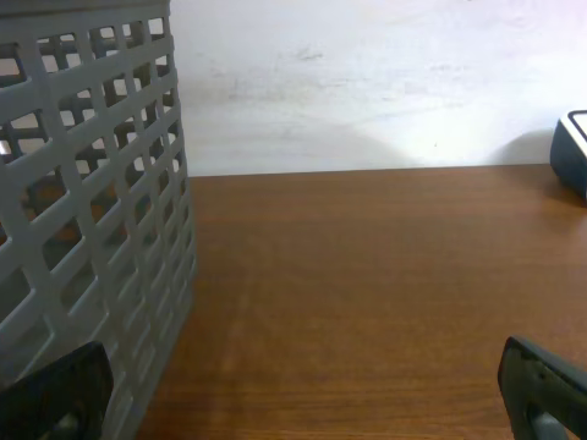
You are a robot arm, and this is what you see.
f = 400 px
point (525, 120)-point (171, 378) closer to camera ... Point (171, 378).
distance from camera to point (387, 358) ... 0.304 m.
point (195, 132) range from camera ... 0.628 m.
